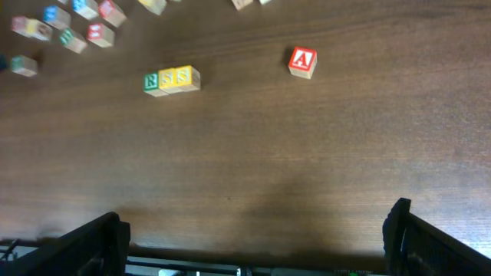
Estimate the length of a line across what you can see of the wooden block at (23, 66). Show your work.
Physical span ~ 4.1 cm
Opposite edges: (21, 74), (27, 57)
Span in the image = sqrt((27 - 21)**2 + (74 - 57)**2) = 18 px
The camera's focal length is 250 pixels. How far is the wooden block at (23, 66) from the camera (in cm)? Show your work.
Distance = focal length * physical span / span in the image = 250 * 4.1 / 18 = 56.9 cm
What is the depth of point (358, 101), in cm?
34.1
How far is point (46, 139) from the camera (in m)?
0.518
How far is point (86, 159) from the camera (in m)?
0.477
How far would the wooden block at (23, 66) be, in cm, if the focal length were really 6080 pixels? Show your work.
Distance = focal length * physical span / span in the image = 6080 * 4.1 / 18 = 1384.9 cm
